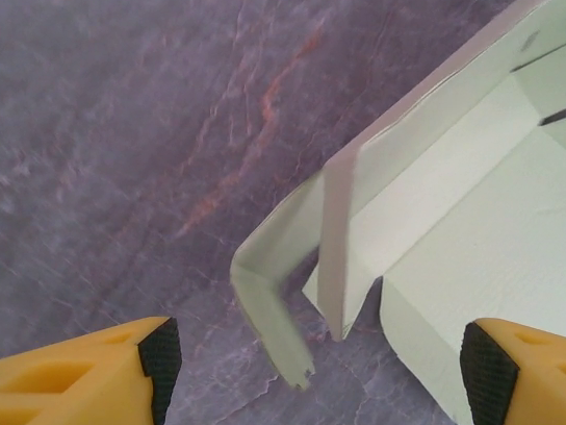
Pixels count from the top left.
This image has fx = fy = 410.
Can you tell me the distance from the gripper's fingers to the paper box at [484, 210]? About 18.5 cm.
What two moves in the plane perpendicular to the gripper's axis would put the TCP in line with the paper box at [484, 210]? Right by 9.8 cm, down by 5.0 cm.
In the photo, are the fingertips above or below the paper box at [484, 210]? Below.
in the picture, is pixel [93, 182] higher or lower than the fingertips Higher.
